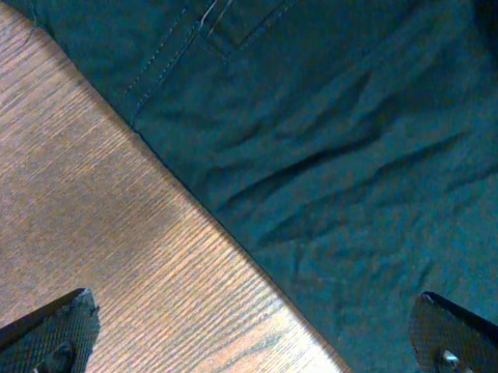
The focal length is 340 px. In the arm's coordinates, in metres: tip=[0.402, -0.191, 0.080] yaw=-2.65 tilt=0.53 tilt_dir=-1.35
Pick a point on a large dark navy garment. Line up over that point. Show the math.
Large dark navy garment: at (365, 124)
Spot straight below the gripper: (227, 261)
Gap right in the image: about 0.083 m
Gap up in the image: about 0.081 m
Image right, in the arm's axes = (cos(yaw), sin(yaw)) = (cos(-2.65), sin(-2.65)) = (-0.882, -0.472)
Image up, in the arm's axes = (-sin(yaw), cos(yaw)) = (0.472, -0.882)
Move = gap right * image right + gap up * image up = 0.083 * (-0.882, -0.472) + 0.081 * (0.472, -0.882) = (-0.035, -0.111) m
Goal = tip + move = (0.402, -0.191) + (-0.035, -0.111) = (0.367, -0.302) m
Distance to move = sqrt((-0.035)^2 + (-0.111)^2) = 0.116 m
Lined up before moving (within 0.02 m)? 0.116 >= 0.02, so no
